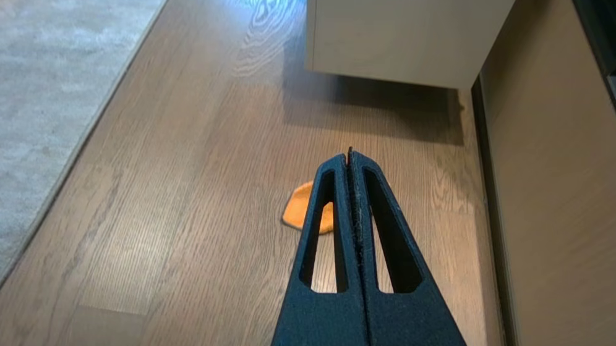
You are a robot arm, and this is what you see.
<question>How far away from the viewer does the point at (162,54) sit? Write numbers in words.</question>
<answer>one hundred seven centimetres</answer>
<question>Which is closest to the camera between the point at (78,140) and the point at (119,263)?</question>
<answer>the point at (119,263)</answer>
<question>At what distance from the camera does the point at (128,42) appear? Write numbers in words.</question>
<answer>one hundred nine centimetres</answer>
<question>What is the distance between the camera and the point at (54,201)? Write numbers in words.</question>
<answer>eighty-one centimetres</answer>
